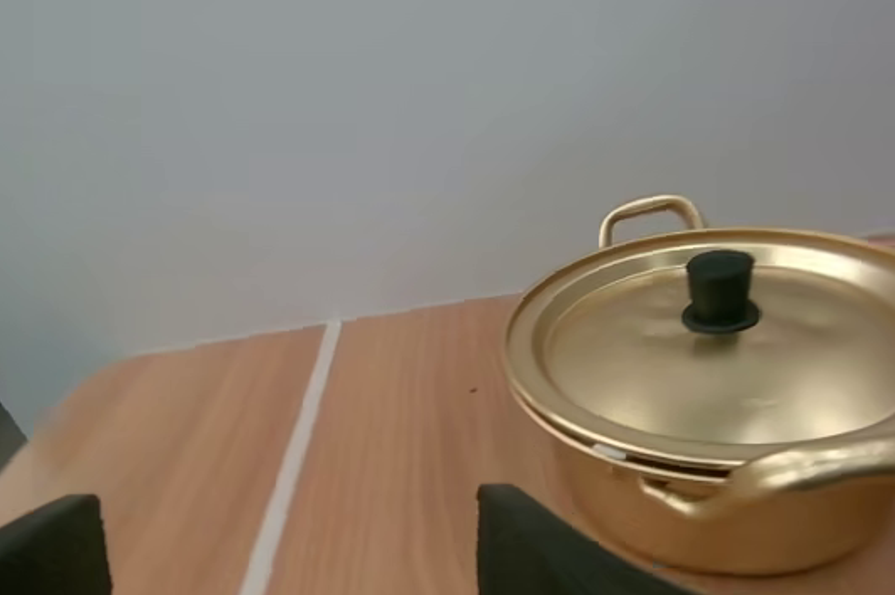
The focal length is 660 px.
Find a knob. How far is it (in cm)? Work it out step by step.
Location: (720, 291)
Edges: (721, 249), (721, 335)
Apparent size = 335 - 249 = 86 px
Actual size ~ 3.3 cm
Depth = focal length * actual size / apparent size = 660 * 3.3 / 86 = 25.3 cm
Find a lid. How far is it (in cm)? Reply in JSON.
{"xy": [660, 355], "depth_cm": 25.1}
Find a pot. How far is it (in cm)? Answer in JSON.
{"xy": [727, 515], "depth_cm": 20.1}
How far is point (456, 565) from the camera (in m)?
0.29
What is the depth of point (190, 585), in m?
0.32
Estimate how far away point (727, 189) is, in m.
0.42
